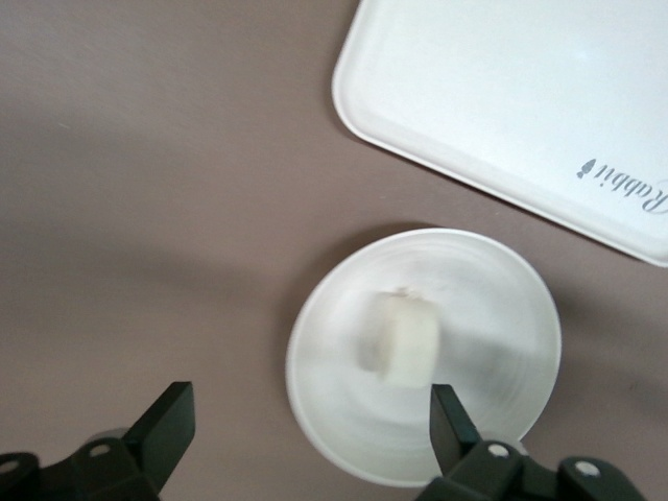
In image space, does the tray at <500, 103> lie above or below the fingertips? Above
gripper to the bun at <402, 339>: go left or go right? Right
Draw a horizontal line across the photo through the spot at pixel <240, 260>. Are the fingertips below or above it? Below
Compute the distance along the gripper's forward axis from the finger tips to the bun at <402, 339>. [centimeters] 11.6cm
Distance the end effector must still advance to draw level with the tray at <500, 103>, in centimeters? 12.2cm
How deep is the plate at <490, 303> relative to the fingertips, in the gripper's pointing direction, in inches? 5.5in
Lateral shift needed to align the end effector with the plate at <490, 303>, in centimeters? 12.5cm to the right
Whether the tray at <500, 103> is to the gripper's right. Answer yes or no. Yes
